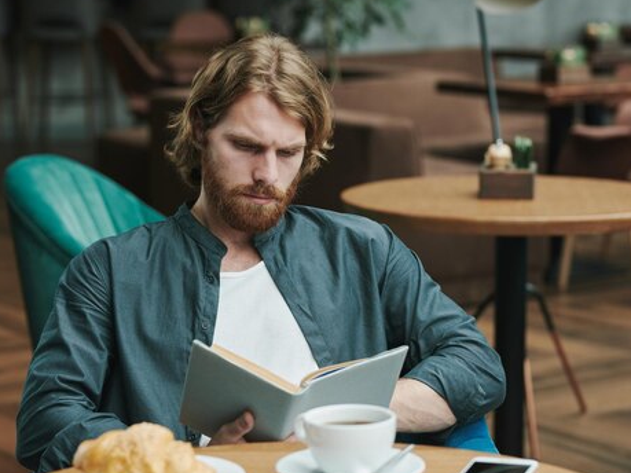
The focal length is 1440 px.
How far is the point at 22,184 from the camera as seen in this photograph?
9.73ft

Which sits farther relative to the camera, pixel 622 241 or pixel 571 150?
pixel 622 241

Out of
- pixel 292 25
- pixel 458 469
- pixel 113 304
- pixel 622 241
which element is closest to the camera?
pixel 458 469

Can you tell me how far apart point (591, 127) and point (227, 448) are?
201 inches

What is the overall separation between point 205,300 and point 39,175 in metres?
1.11

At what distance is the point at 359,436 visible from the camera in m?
1.42

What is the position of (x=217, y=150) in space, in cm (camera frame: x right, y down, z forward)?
(-14, -12, 202)

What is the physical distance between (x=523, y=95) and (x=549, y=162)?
1.25 ft

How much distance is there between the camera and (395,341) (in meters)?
2.14

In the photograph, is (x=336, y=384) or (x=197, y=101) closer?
(x=336, y=384)

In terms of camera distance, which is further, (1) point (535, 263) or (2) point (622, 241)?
(2) point (622, 241)

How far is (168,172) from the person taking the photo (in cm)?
602

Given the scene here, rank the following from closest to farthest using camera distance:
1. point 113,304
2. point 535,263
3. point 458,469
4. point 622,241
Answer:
1. point 458,469
2. point 113,304
3. point 535,263
4. point 622,241

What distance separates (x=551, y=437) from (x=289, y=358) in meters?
1.99

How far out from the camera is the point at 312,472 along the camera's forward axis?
4.89 ft

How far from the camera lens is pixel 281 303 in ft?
6.73

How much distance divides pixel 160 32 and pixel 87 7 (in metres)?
0.67

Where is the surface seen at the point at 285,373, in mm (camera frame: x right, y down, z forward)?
(-42, 192, 2026)

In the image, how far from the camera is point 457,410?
6.48 ft

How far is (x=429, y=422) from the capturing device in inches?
76.8

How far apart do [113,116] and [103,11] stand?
0.88m

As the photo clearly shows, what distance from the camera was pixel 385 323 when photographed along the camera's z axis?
6.99ft

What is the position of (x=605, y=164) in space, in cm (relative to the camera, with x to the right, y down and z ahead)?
(116, -29, 577)
